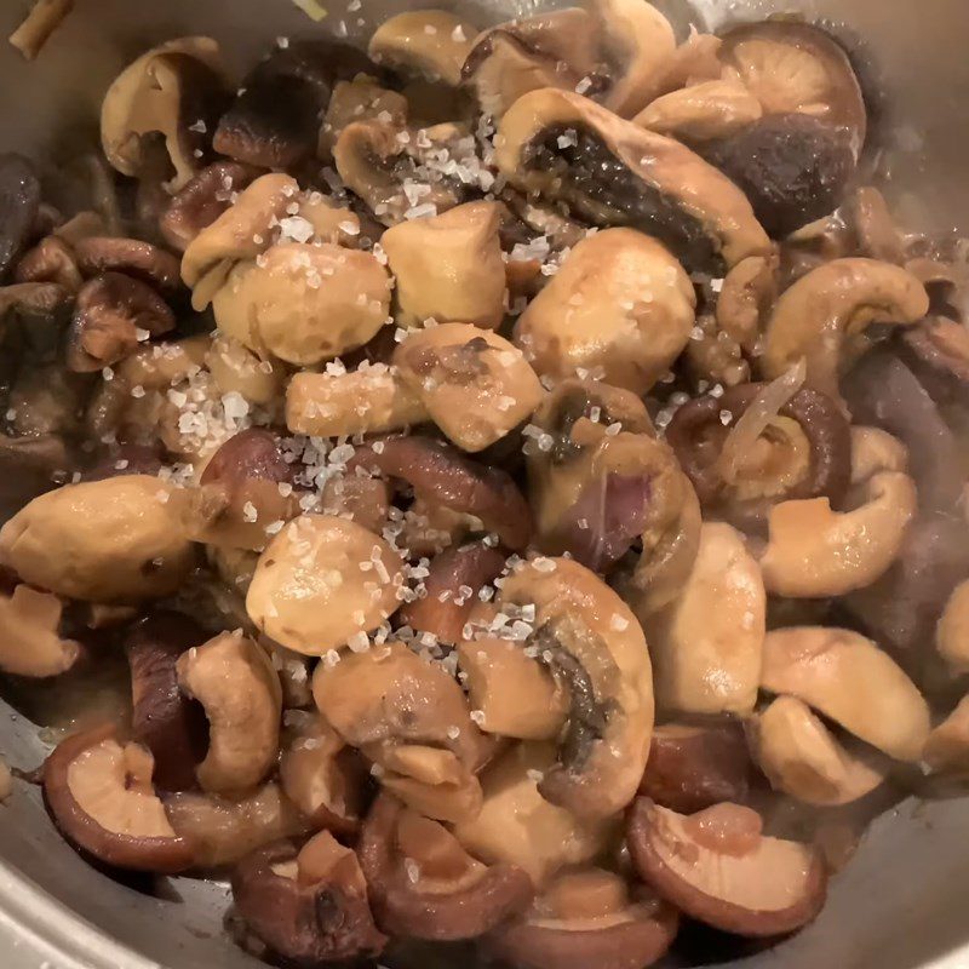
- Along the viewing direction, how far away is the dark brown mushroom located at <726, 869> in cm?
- 25.8 cm
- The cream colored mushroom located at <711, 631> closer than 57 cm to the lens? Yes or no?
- Yes
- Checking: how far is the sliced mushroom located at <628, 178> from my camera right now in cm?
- 29.1 cm
